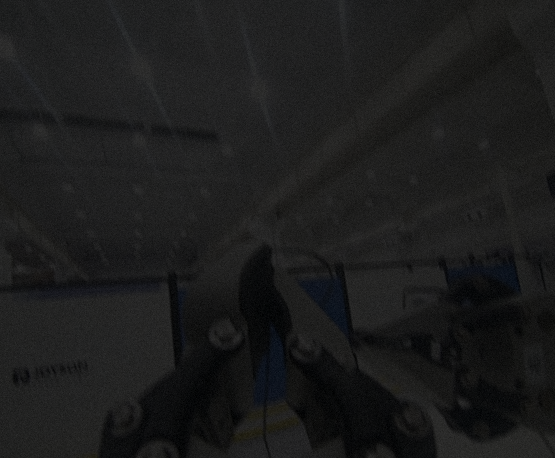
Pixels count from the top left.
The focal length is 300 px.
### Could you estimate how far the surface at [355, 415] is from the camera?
About 65 millimeters from the camera.

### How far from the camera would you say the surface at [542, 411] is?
Roughly 126 millimeters.

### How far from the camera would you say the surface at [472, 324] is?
Depth: 136 millimeters.

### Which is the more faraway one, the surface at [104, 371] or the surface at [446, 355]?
The surface at [104, 371] is farther.

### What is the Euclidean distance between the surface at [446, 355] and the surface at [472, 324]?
About 20 millimeters, straight-line.

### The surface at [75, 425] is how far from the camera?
Around 1549 millimeters.

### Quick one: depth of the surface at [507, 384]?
It's 130 millimeters away.

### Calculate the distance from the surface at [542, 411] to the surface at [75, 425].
It's about 2229 millimeters.

